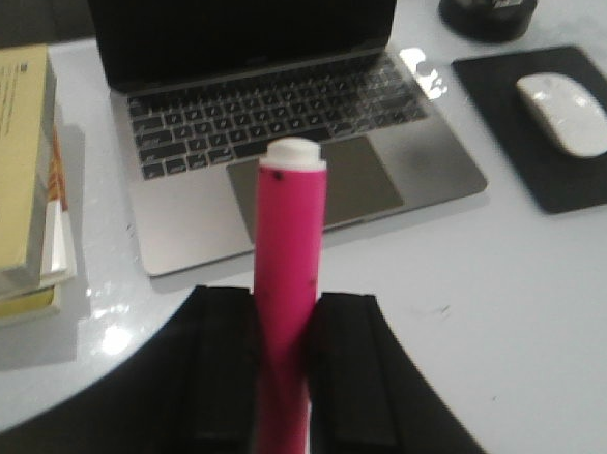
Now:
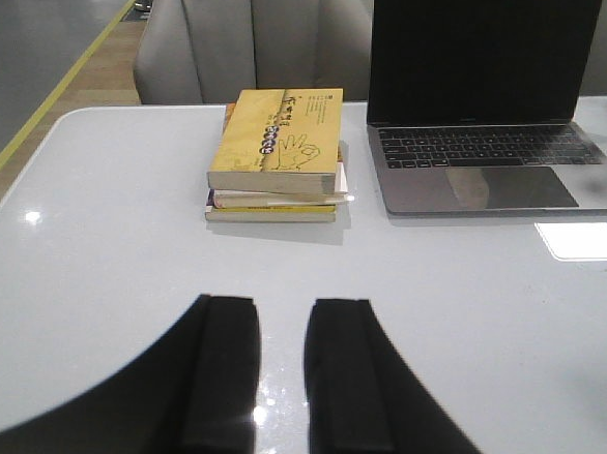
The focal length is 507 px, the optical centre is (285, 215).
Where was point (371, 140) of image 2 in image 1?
[116, 122]
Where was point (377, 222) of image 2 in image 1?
[134, 291]
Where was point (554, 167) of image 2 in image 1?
[371, 134]
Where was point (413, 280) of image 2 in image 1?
hidden
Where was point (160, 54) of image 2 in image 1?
out of view
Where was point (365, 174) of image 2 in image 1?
[111, 191]
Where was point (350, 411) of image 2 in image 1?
on the gripper
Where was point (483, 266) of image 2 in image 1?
hidden
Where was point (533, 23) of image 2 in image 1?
out of view
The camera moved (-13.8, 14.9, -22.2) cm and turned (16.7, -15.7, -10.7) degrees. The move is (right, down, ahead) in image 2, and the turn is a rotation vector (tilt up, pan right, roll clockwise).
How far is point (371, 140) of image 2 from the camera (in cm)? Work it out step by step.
Same point in image 1: (116, 122)
Lens distortion: small
With the camera's turn undone = (116, 122) rotated by (-16.7, 15.7, 10.7) degrees = (268, 257)
Parallax in y = 257 - 140 = 117 px
Pixels from centre = 257 - 215 = 42 px
Depth = (focal length * move down - pixels from centre * move ahead) / parallax = (507 * 14.9 - 42 * (-22.2)) / 117 = (7554.3 - (-932.4)) / 117 = 8486.7 / 117 = 72.5 cm
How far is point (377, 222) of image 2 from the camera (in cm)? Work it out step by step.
Same point in image 1: (134, 291)
Lens distortion: small
With the camera's turn undone = (134, 291) rotated by (-16.7, 15.7, 10.7) degrees = (245, 427)
Parallax in y = 427 - 222 = 205 px
Pixels from centre = 427 - 215 = 212 px
Depth = (focal length * move down - pixels from centre * move ahead) / parallax = (507 * 14.9 - 212 * (-22.2)) / 205 = (7554.3 - (-4706.4)) / 205 = 12260.7 / 205 = 59.8 cm
